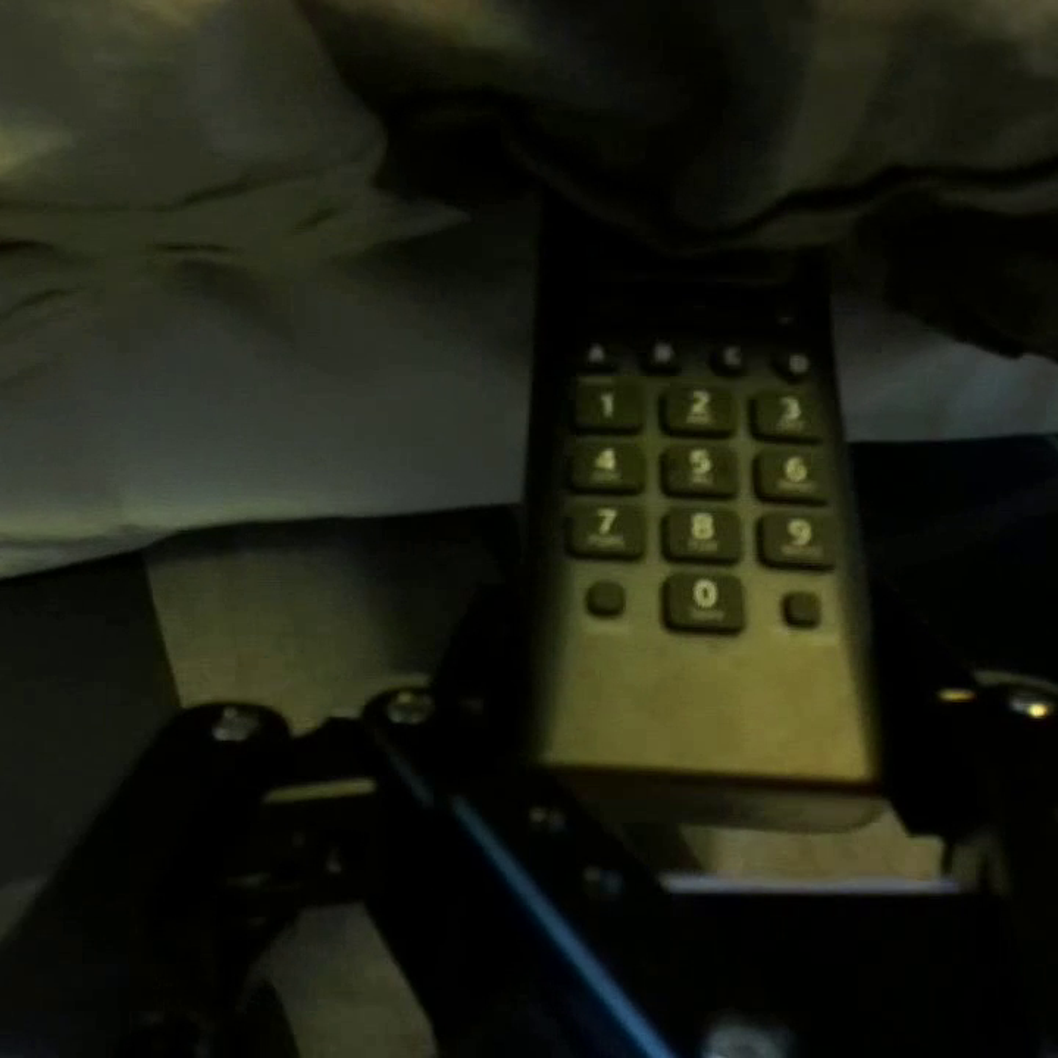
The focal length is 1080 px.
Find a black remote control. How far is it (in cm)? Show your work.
Pixel: (697, 607)
Opposite edges: (528, 520), (855, 520)
Apparent size = 855 - 528 = 327 px
Actual size ≈ 4.2 cm
Depth = focal length × actual size / apparent size = 1080 × 4.2 / 327 = 13.9 cm
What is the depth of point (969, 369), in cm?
24.8
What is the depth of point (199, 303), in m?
0.21
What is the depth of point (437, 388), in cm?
22.8
